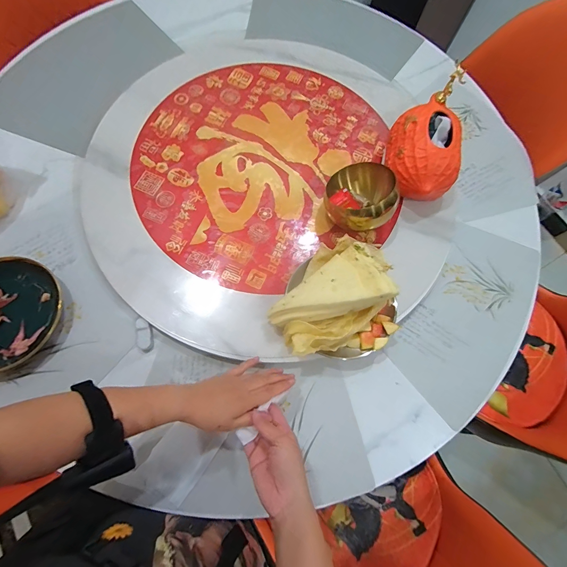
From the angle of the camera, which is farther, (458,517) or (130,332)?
(458,517)

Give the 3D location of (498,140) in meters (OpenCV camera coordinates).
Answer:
(0.545, -0.364, 0.774)

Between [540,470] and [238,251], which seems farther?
[540,470]

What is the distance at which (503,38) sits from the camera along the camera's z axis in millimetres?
859

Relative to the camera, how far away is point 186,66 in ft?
2.350

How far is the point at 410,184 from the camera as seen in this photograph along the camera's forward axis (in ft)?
1.953

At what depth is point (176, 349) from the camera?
21.74 inches

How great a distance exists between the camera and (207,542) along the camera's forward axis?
1.421ft

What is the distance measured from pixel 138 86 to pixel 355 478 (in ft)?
2.976

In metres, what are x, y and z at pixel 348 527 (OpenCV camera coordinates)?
(0.156, 0.585, 0.731)

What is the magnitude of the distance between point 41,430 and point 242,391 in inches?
8.74

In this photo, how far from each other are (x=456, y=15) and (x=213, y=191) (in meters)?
1.758

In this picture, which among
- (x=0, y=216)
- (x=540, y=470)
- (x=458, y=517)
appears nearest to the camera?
(x=0, y=216)

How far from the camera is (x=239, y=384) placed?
0.432m

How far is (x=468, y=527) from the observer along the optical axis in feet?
2.182

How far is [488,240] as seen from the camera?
2.185 feet

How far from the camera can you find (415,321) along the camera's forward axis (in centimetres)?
59.9

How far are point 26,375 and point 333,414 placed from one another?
1.754 ft

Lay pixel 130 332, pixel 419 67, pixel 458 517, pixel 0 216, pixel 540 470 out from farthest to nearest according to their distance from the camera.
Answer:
pixel 540 470
pixel 419 67
pixel 458 517
pixel 0 216
pixel 130 332

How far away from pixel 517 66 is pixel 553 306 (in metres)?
0.722

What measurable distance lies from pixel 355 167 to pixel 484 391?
0.486 meters

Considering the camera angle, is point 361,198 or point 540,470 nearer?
point 361,198

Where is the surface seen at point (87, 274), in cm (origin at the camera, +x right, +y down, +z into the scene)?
(-36.5, -1.7, 56.8)
